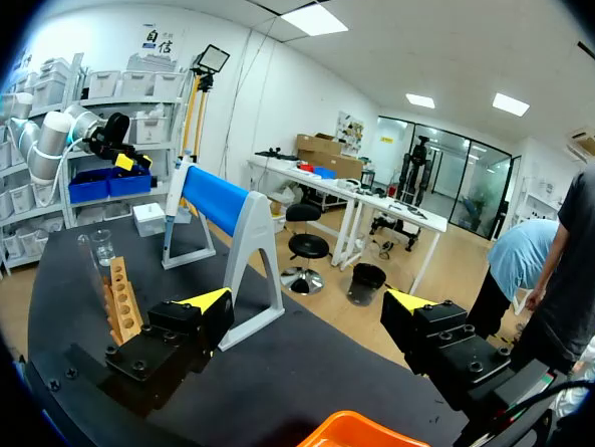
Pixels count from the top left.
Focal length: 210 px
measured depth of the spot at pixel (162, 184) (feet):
5.7
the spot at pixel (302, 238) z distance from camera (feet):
5.6
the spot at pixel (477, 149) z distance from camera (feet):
11.7
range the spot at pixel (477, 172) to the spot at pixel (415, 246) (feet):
10.5
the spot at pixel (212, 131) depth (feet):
7.5
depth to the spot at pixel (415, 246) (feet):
9.2
